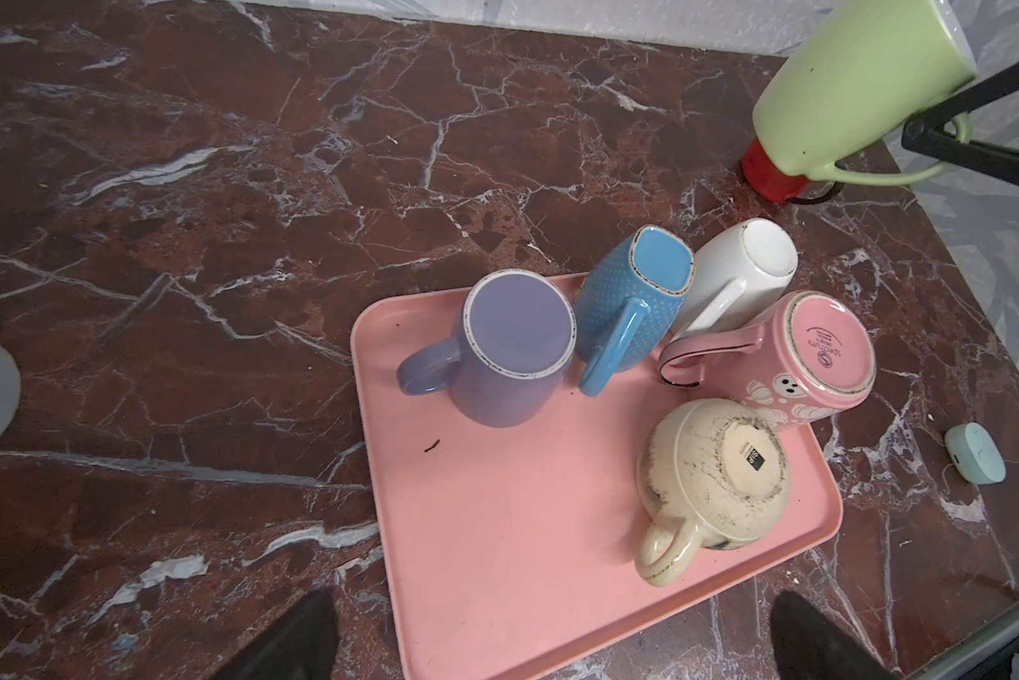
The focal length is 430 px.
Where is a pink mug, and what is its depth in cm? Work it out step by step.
Position in the image: (792, 365)
Edges: (750, 321), (793, 425)
Size in pixels = √((793 - 750)² + (425 - 321)²) = 113 px
Actual size ≈ 7.9 cm
Depth = focal length × actual size / size in pixels = 430 × 7.9 / 113 = 30.1 cm
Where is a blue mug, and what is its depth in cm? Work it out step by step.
Position in the image: (631, 296)
Edges: (586, 361), (675, 236)
Size in pixels = √((675 - 586)² + (361 - 236)²) = 153 px
Actual size ≈ 11.2 cm
Depth = focal length × actual size / size in pixels = 430 × 11.2 / 153 = 31.5 cm
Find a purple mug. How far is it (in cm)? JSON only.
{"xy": [499, 365], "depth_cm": 25.9}
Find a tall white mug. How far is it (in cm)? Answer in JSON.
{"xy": [746, 264], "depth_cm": 33.0}
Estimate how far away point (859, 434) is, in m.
0.440
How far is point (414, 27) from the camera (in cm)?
45.9
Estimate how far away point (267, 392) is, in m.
0.301
